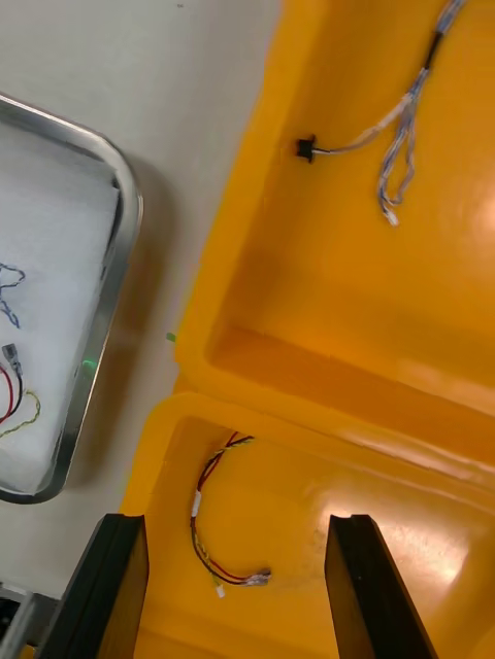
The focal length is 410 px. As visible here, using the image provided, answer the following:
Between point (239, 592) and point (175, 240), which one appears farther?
point (239, 592)

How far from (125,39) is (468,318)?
0.260m

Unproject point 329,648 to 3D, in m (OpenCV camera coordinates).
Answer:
(0.080, 0.283, 0.356)

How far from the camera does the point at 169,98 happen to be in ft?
0.754

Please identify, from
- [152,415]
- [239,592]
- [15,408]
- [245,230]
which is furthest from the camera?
[239,592]

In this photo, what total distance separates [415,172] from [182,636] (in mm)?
421

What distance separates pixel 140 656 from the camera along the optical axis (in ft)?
1.146

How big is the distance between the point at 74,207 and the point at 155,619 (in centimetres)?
35.4

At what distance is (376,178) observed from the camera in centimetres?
23.3

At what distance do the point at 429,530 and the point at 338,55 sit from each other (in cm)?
33.0

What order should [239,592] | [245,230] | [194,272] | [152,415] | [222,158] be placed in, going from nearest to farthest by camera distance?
[245,230] → [152,415] → [222,158] → [194,272] → [239,592]

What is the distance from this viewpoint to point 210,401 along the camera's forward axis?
0.213 meters

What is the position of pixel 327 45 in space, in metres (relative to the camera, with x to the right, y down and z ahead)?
(0.047, -0.150, 0.213)

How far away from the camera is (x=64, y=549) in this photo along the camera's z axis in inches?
13.66

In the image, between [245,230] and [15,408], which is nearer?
[245,230]

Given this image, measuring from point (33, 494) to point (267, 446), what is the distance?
0.169 m

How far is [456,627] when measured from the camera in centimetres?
34.1

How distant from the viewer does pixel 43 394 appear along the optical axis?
0.283m

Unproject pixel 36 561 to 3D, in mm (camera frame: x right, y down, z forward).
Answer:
(-178, 205, 354)

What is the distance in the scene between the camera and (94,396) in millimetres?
296

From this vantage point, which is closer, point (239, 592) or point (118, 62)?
point (118, 62)

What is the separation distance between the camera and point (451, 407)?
0.871ft

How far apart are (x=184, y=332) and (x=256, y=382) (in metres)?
0.045
